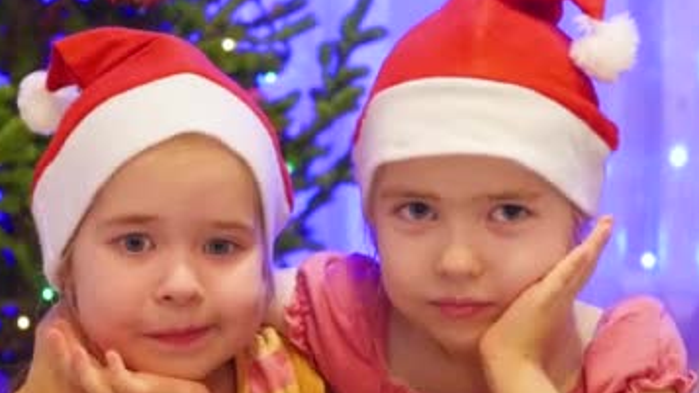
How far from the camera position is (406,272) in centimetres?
135

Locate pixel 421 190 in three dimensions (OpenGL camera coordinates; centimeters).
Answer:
(8, 1, -135)

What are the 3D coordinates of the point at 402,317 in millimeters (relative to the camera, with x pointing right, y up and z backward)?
(66, -151, -1526)

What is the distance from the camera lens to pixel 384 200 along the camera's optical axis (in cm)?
140

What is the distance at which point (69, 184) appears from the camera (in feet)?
4.43

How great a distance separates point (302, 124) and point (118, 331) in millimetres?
1406

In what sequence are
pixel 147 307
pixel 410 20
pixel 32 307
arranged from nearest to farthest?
pixel 147 307 → pixel 32 307 → pixel 410 20

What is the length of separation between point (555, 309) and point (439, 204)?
6.8 inches

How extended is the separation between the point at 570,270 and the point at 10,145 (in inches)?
39.9

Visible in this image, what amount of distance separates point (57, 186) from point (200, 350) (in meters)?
0.25

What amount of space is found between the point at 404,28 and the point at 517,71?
164 centimetres

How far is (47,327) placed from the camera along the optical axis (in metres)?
1.44

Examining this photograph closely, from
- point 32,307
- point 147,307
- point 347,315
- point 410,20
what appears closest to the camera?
point 147,307

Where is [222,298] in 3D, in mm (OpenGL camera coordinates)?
(-136, -109, -1307)

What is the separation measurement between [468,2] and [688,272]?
1.88 m

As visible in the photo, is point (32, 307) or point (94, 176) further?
point (32, 307)

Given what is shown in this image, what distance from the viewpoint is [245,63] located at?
7.44ft

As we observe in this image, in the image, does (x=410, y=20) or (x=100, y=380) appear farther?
(x=410, y=20)

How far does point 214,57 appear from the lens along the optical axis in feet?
7.38

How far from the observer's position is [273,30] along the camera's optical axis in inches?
105

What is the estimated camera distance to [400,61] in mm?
1433

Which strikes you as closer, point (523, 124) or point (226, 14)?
point (523, 124)

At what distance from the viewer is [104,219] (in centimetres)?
131
